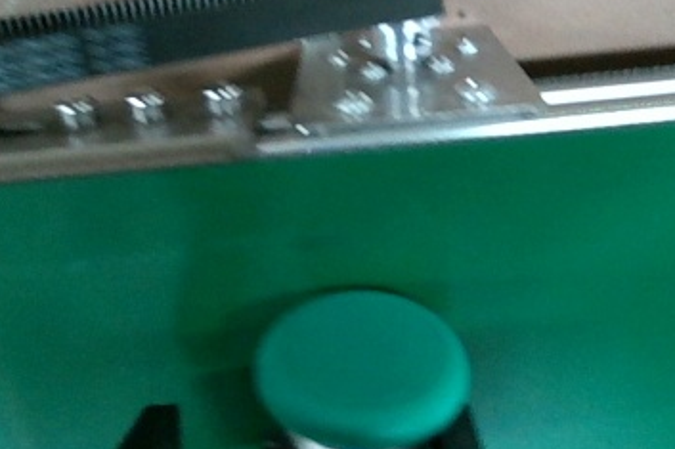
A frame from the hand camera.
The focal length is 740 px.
### To shift a zoomed-in viewing window from the green-capped button near (x=362, y=367) over to the black toothed drive belt near (x=119, y=39), would the window move right or left?
(A) left
(B) right
A

### To give the black toothed drive belt near (x=119, y=39) more sideways clearance from the green-capped button near (x=362, y=367), which way should the black toothed drive belt near (x=119, y=39) be slid in the image, left or right?
(A) right
(B) left
B

